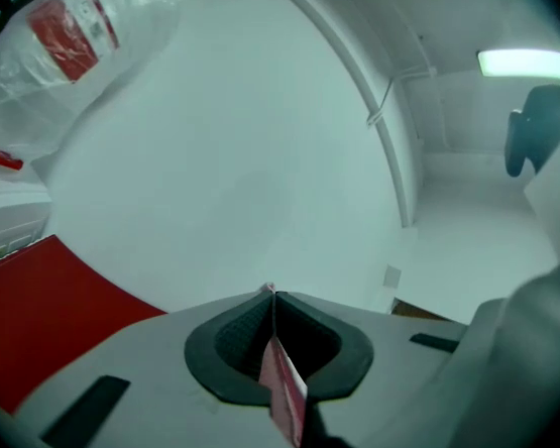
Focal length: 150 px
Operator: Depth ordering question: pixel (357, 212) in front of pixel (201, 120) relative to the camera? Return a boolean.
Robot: false
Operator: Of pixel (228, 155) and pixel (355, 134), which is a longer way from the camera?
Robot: pixel (355, 134)
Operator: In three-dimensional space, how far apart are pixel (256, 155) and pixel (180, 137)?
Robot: around 20.9 centimetres
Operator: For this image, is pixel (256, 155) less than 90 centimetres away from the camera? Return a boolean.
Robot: true
